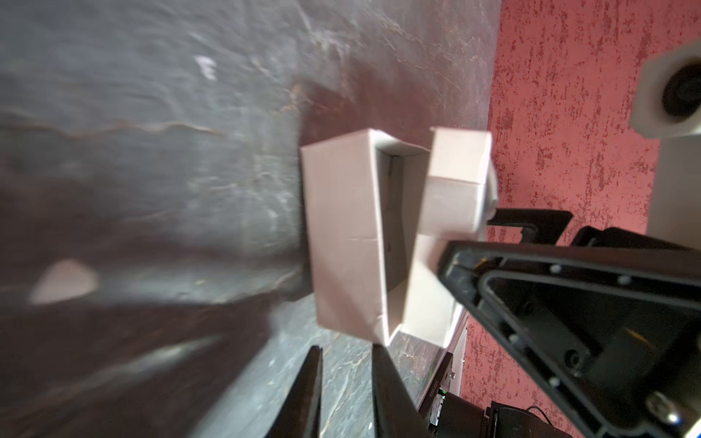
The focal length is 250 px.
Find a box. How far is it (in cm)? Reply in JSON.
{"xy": [368, 175], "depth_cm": 8.6}
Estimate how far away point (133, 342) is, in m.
0.06
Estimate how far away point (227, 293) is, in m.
0.08
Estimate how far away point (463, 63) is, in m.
0.30
